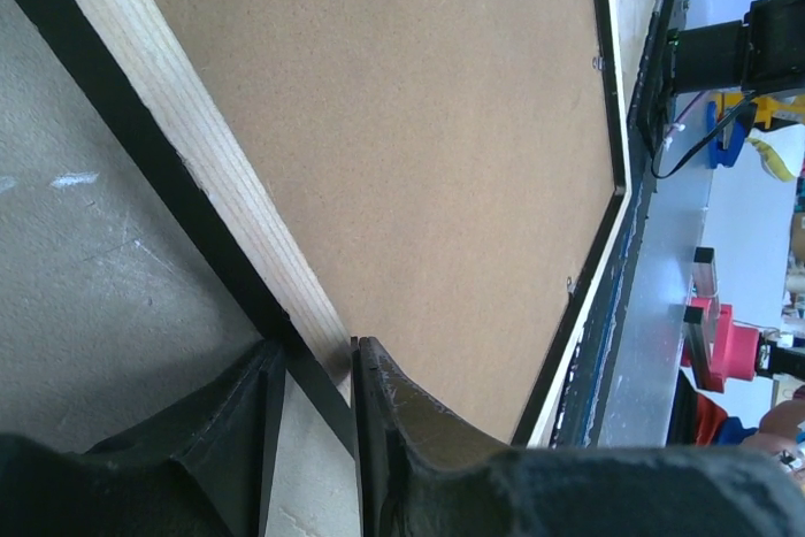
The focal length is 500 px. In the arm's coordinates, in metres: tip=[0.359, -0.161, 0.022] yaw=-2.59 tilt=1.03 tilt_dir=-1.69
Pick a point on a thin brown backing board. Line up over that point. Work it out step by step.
Thin brown backing board: pixel (408, 97)
Where the gripper would land: (317, 349)
Gap right in the image ~ 0.050 m
Gap up in the image ~ 0.083 m
Image right, in the arm's axes = (cos(yaw), sin(yaw)) = (cos(-2.59), sin(-2.59)) = (-0.852, -0.524)
Image up, in the arm's axes = (-sin(yaw), cos(yaw)) = (0.524, -0.852)
Move = gap right * image right + gap up * image up = 0.050 * (-0.852, -0.524) + 0.083 * (0.524, -0.852) = (0.001, -0.097) m
Goal = tip + move = (0.359, -0.161) + (0.001, -0.097) = (0.360, -0.258) m
Distance to move = sqrt(0.001**2 + (-0.097)**2) = 0.097 m
Lined up to begin with (within 0.02 m)? 0.097 >= 0.02, so no
